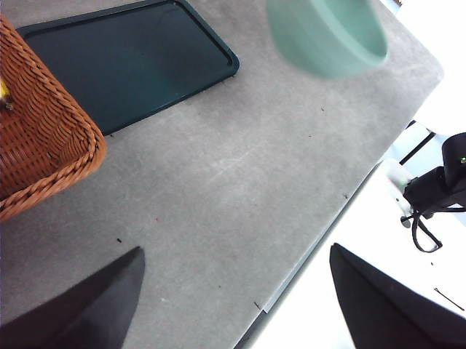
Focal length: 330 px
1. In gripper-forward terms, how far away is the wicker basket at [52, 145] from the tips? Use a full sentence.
The forward distance from the fingertips along the gripper's axis to the wicker basket at [52, 145] is 20.6 centimetres.
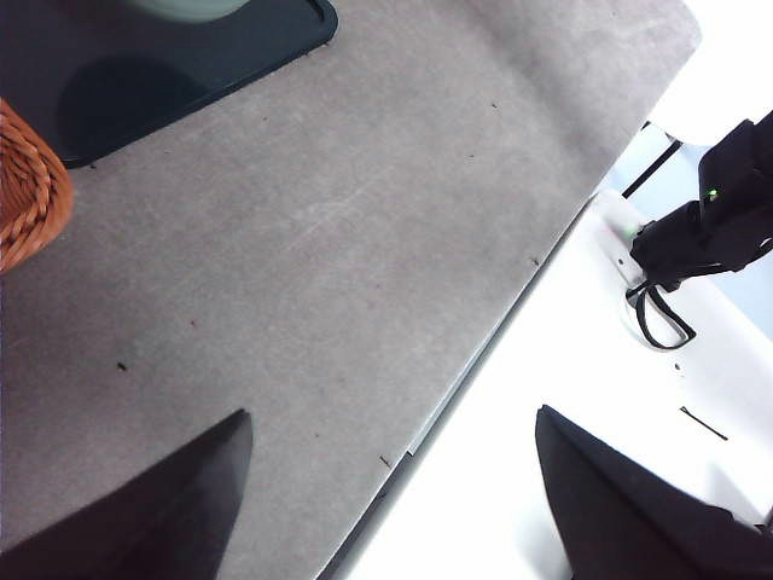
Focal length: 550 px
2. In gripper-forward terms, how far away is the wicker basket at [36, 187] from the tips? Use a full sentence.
The forward distance from the fingertips along the gripper's axis to the wicker basket at [36, 187] is 14.2 centimetres.
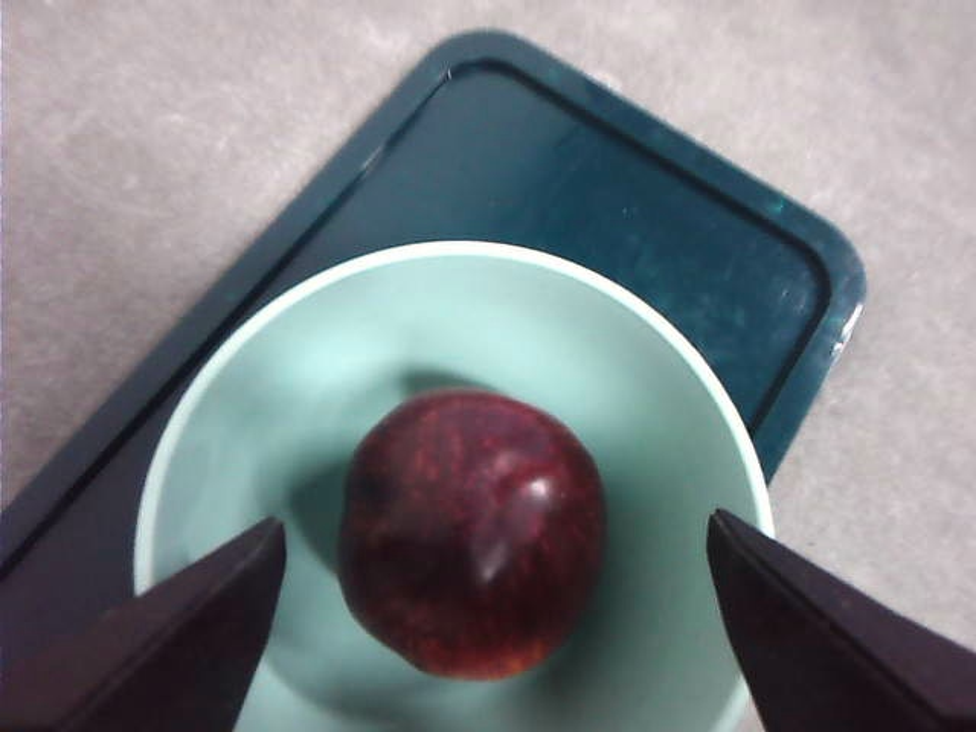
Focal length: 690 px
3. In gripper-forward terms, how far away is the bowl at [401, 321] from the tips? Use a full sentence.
The forward distance from the fingertips along the gripper's axis to the bowl at [401, 321] is 6.2 centimetres.
